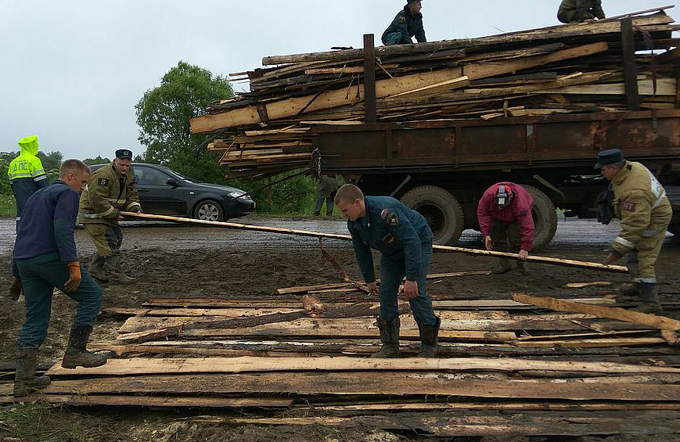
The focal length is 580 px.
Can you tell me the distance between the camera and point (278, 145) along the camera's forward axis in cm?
991

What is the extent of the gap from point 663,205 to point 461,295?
2373 millimetres

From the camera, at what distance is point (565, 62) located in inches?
376

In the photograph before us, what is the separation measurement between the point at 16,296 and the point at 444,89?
6893 mm

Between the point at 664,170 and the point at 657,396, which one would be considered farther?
the point at 664,170

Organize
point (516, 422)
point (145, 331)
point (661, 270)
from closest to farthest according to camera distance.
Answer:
point (516, 422), point (145, 331), point (661, 270)

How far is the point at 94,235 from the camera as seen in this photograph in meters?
7.51

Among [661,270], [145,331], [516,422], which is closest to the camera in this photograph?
[516,422]

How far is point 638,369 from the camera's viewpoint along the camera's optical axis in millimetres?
4729

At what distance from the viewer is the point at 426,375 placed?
15.0ft

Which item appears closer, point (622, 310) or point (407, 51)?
point (622, 310)

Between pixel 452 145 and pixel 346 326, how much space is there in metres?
4.63

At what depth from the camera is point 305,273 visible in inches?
325

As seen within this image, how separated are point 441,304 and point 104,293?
424cm

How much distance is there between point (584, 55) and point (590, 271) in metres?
3.57

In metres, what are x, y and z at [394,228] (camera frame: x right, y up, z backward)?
(0.44, -0.06, -4.67)

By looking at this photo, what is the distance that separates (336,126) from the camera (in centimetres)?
941

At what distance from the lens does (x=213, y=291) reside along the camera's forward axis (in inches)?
294

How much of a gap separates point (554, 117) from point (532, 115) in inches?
13.5

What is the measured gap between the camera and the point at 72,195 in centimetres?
452

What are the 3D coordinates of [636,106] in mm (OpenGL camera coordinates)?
(4720, 1830, -9209)

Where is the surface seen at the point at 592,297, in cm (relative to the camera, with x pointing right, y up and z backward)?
(293, -89, -668)

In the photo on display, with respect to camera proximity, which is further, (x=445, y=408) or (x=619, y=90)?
(x=619, y=90)
